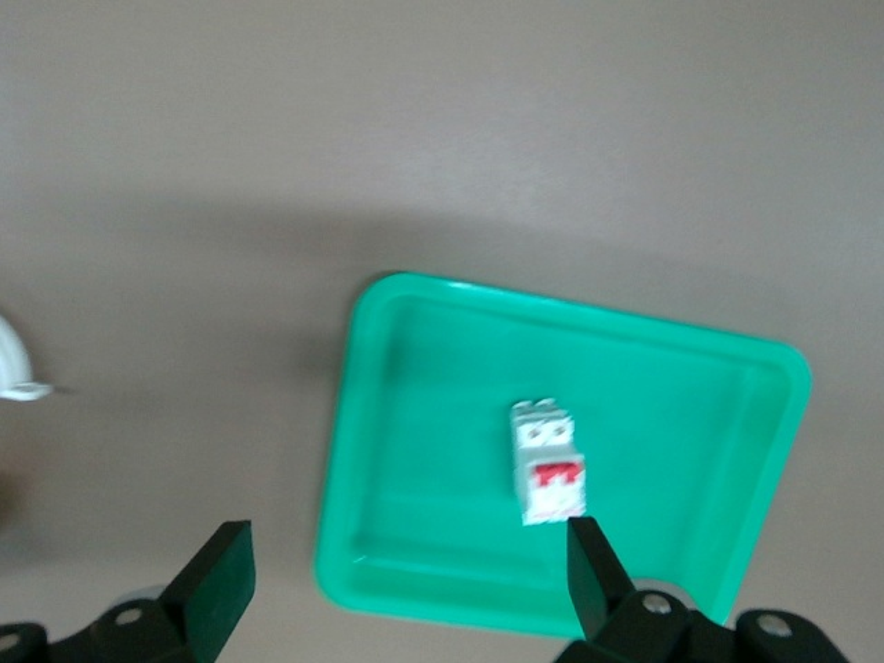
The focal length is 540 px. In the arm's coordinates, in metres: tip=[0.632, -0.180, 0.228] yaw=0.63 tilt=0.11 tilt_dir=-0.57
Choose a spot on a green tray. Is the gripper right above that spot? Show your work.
Green tray: pixel (685, 410)
Spot straight below the gripper: (414, 347)
Error right in the image ≈ 0.208 m
Error up in the image ≈ -0.056 m
Image right, in the arm's axes = (cos(yaw), sin(yaw)) = (cos(0.63), sin(0.63)) = (0.808, 0.589)
Image up, in the arm's axes = (-sin(yaw), cos(yaw)) = (-0.589, 0.808)
Move = error right × image right + error up × image up = 0.208 × (0.808, 0.589) + (-0.056) × (-0.589, 0.808) = (0.201, 0.077) m
Target = tip + move = (0.632, -0.180) + (0.201, 0.077) = (0.833, -0.103) m
Distance to move = √(0.201² + 0.077²) = 0.215 m
Lined up (within 0.02 m)? 0.215 ≥ 0.02, so no
